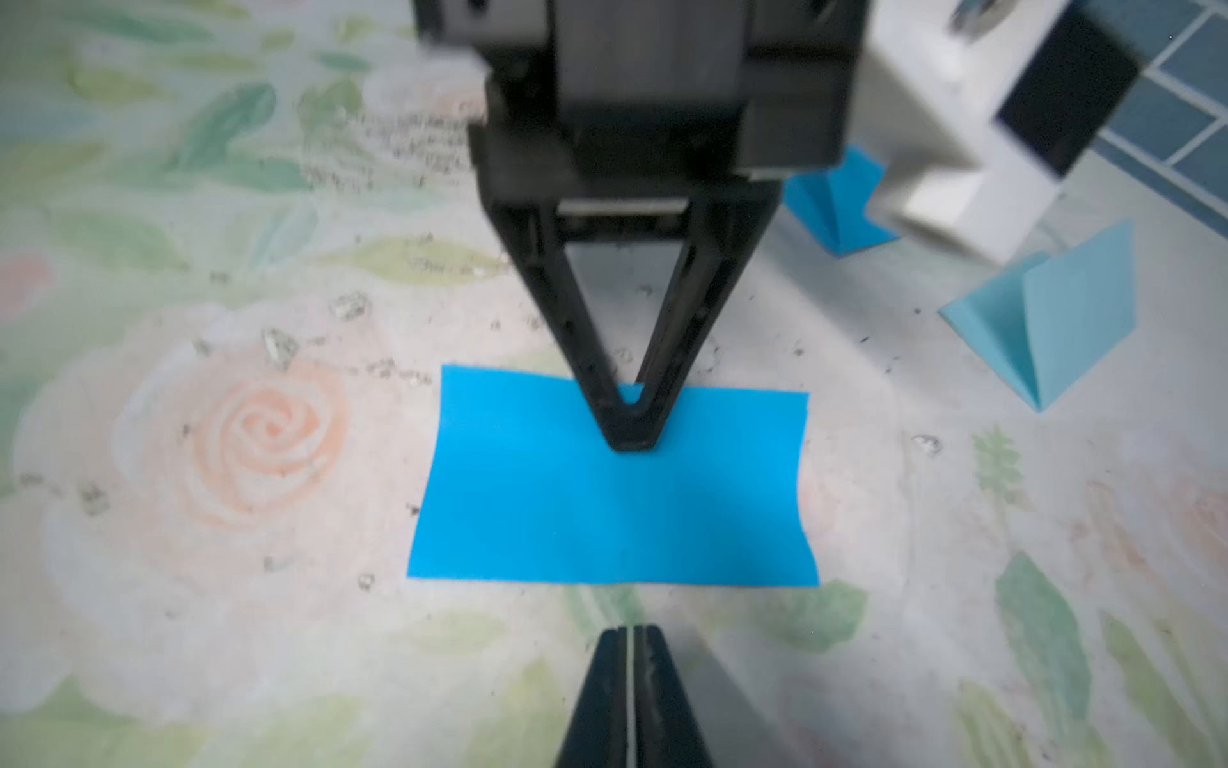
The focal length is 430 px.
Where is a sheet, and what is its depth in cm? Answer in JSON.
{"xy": [610, 505], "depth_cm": 13.1}
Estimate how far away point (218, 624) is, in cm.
10.0
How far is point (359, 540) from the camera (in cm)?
11.4
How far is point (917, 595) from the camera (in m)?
0.14
